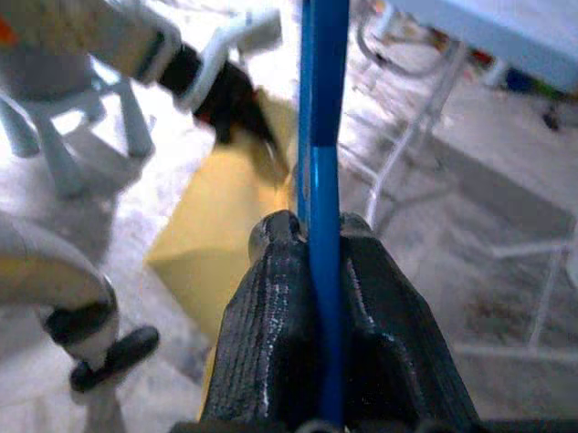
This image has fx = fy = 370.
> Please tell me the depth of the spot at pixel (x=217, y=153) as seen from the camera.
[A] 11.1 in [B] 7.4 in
[A]
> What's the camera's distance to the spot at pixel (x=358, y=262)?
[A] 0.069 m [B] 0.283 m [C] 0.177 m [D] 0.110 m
[A]
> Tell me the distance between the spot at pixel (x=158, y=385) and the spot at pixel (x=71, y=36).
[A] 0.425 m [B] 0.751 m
[B]
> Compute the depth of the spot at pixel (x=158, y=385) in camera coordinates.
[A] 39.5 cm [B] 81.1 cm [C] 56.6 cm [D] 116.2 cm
[B]
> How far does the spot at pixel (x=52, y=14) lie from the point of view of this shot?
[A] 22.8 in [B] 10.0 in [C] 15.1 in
[B]
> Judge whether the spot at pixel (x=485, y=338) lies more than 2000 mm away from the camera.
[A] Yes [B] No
[B]
